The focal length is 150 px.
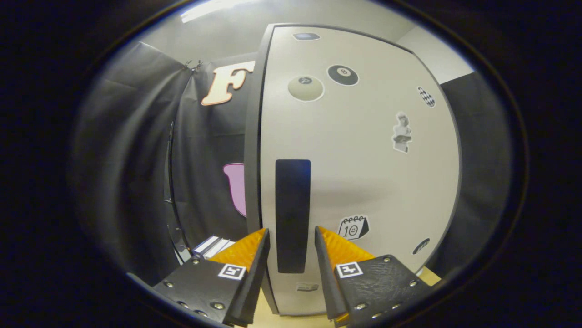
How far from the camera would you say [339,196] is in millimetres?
154

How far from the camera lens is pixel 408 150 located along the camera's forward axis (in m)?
0.154

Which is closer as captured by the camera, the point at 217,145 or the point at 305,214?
the point at 305,214

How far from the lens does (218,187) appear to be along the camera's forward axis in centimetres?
62.5

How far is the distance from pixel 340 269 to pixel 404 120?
0.207m

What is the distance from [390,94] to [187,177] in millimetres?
842

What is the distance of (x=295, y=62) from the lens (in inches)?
5.83

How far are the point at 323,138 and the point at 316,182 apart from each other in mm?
54

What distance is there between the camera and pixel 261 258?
0.090 metres

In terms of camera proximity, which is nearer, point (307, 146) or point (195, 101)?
point (307, 146)

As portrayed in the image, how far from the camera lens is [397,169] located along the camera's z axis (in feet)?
0.506

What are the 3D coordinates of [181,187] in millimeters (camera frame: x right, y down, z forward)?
(-588, 107, 607)

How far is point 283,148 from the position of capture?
149 millimetres

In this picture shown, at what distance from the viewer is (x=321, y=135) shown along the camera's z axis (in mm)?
151

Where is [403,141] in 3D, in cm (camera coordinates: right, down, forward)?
(14.2, -4.2, 15.3)

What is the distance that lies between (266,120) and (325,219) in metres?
0.138

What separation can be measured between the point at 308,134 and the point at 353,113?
0.063 m

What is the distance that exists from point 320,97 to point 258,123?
0.079m

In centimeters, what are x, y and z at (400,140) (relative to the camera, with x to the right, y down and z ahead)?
(13.5, -4.2, 15.3)

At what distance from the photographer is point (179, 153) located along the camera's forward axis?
23.76 inches

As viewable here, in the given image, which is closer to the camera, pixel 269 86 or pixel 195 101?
pixel 269 86
